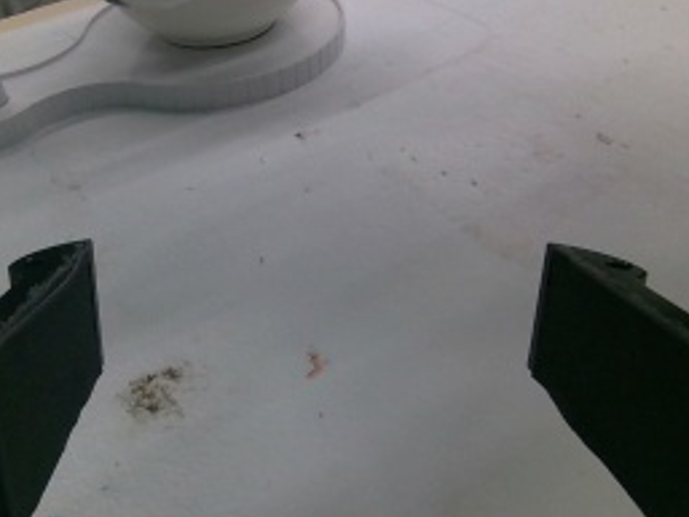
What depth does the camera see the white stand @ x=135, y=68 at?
It's roughly 321 millimetres from the lens.
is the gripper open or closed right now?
The gripper is open, with its two jaws well apart and nothing between them.
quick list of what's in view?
Black gripper jaws, stained white surface, curved pale base, rounded white bowl-like object
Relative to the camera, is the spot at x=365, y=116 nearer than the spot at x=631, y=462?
No
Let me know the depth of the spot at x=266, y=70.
About 320 millimetres from the camera.
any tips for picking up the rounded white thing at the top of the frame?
Back up until the whole thing is in view before choosing a grasp, since its top is cut off here.
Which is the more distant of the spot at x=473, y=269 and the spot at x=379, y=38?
The spot at x=379, y=38, I'd say.
